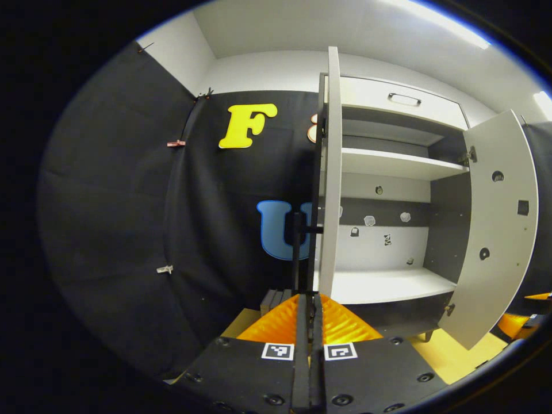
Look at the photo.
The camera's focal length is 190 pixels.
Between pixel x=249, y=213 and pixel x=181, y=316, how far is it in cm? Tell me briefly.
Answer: Straight-line distance, pixel x=181, y=316 to pixel x=249, y=213: 65.4 centimeters.
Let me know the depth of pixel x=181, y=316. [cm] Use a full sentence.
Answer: From the viewpoint of this photo, pixel x=181, y=316 is 61.7 centimeters away.
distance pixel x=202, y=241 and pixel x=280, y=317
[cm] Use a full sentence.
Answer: As the crow flies, pixel x=202, y=241 to pixel x=280, y=317 is 56.9 centimeters.
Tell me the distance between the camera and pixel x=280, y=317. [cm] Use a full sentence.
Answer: Seen from the camera, pixel x=280, y=317 lies at a depth of 8.5 centimeters.
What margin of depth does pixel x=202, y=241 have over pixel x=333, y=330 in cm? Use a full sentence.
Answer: From the viewpoint, pixel x=202, y=241 is farther than pixel x=333, y=330 by approximately 52.3 centimeters.
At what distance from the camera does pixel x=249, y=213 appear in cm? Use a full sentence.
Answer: The depth of pixel x=249, y=213 is 55.4 centimeters.
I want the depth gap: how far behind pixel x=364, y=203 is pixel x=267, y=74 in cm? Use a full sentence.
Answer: The camera's distance to pixel x=267, y=74 is greater than its distance to pixel x=364, y=203 by 22.5 centimeters.
